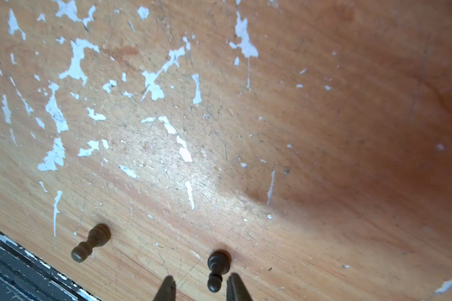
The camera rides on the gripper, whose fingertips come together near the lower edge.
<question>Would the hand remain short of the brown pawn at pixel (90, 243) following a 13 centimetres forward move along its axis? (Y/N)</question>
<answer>N</answer>
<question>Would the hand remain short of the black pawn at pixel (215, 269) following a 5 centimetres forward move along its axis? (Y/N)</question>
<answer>N</answer>
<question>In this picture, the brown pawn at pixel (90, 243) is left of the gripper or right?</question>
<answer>left</answer>
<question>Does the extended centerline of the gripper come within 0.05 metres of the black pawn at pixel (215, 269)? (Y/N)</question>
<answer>Y</answer>
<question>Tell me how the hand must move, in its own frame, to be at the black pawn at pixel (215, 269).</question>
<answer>0.8 centimetres right; 3.1 centimetres down; 3.4 centimetres forward</answer>
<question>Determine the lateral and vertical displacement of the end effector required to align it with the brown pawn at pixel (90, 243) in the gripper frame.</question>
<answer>8.6 centimetres left; 3.3 centimetres down</answer>
